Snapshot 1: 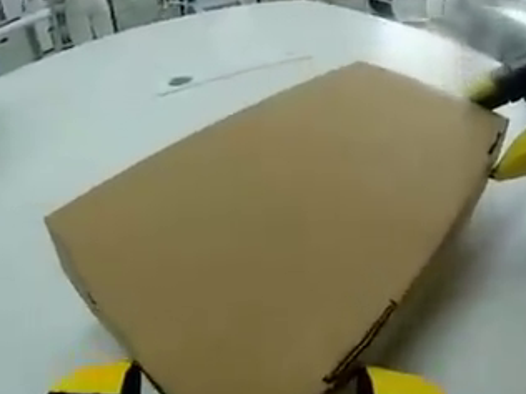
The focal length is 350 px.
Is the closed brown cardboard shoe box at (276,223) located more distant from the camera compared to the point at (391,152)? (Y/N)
N
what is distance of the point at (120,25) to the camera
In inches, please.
97.8 inches
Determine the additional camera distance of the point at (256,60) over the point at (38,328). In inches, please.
14.9 inches
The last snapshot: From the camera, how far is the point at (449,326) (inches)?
7.8 inches
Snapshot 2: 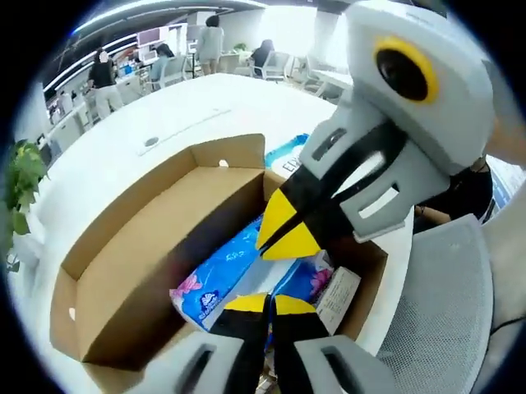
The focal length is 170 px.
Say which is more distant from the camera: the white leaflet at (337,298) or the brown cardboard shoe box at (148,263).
The white leaflet
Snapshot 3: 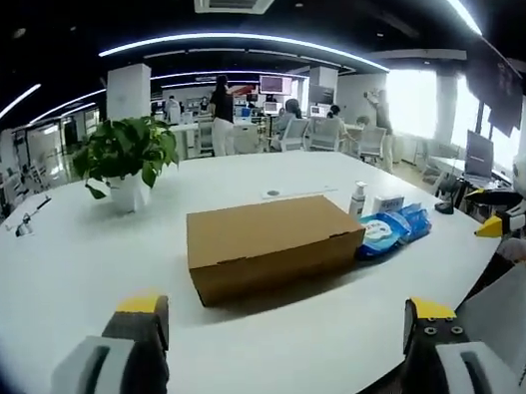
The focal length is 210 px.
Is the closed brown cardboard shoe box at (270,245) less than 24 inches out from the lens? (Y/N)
Y
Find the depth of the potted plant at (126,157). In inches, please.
18.7 inches
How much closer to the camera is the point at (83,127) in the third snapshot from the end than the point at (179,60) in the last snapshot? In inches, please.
166.2 inches
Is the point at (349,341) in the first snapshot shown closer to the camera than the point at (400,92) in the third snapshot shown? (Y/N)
Y
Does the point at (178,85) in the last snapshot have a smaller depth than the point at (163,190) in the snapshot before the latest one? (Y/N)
N
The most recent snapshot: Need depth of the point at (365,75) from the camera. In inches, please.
182.7 inches
